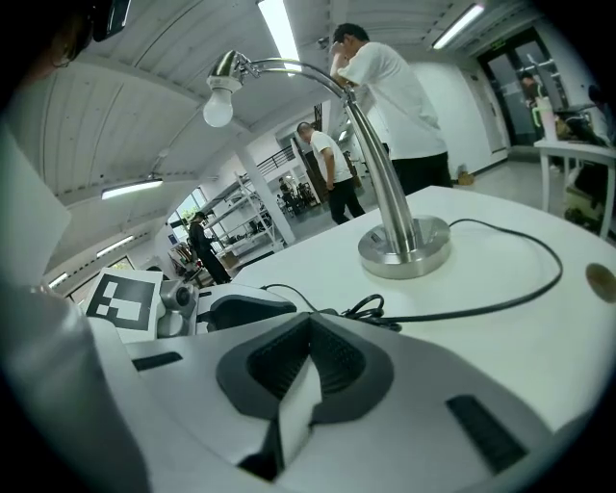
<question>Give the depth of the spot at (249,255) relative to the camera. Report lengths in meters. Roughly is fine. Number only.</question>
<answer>3.7</answer>
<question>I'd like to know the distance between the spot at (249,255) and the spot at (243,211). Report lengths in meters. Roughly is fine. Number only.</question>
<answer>1.2</answer>
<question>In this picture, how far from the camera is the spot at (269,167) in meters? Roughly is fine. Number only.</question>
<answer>4.3</answer>
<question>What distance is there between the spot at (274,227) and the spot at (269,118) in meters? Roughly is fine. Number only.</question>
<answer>2.6</answer>
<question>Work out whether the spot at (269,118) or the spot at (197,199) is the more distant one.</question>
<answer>spot at (197,199)</answer>
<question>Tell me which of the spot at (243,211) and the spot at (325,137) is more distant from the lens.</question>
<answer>spot at (243,211)</answer>
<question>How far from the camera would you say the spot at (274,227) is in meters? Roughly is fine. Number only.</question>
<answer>3.7</answer>
